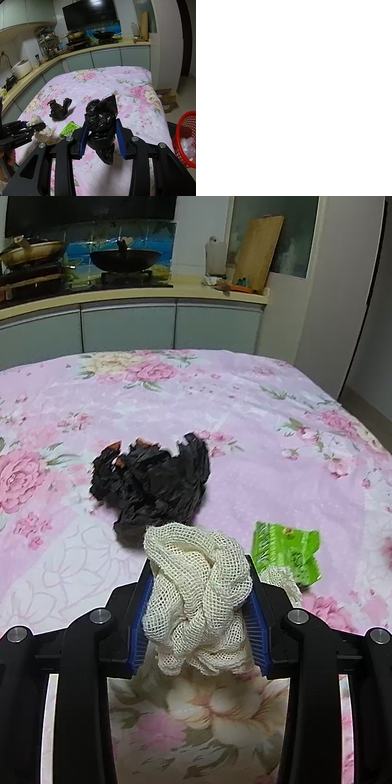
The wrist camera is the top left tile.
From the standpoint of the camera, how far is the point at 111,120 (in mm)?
101

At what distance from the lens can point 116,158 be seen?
0.548 ft

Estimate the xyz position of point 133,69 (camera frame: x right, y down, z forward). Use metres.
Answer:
(0.201, -0.165, 0.493)

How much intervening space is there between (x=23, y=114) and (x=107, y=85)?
18.70 inches

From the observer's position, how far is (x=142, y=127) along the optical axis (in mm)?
211

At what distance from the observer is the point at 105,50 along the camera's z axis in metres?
1.02

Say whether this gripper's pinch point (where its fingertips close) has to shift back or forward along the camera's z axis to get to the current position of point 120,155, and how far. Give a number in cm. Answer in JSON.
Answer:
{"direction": "forward", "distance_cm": 4.1}

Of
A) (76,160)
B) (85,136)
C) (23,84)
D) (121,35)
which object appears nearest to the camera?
(85,136)

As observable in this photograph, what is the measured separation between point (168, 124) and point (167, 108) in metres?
0.69

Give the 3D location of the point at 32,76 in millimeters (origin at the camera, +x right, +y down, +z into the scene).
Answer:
(-619, -203, 688)

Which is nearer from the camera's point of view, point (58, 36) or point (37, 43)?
point (37, 43)

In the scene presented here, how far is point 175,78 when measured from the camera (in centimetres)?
78.5

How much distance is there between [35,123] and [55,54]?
1.46 metres

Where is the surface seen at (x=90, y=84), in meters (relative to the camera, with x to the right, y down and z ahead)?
(-0.035, -0.065, 0.445)

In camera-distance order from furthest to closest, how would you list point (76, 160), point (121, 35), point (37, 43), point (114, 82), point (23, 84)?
point (121, 35)
point (37, 43)
point (23, 84)
point (114, 82)
point (76, 160)

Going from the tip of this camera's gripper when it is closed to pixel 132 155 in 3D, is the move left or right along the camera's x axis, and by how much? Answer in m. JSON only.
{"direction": "right", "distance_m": 0.020}

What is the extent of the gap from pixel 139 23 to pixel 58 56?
133.4cm

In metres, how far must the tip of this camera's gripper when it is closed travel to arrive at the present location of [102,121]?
0.04

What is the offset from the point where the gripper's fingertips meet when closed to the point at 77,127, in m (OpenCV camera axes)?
(-0.063, 0.042, 0.112)

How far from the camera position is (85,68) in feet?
3.96

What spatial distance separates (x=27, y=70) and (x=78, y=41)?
0.79 m

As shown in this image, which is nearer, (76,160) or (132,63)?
(76,160)

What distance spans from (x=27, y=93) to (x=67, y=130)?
69.1 cm

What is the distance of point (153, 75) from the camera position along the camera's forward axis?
98.0cm

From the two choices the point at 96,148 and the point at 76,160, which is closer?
the point at 96,148

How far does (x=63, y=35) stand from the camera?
136.5 cm

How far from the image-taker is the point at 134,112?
25.2 centimetres
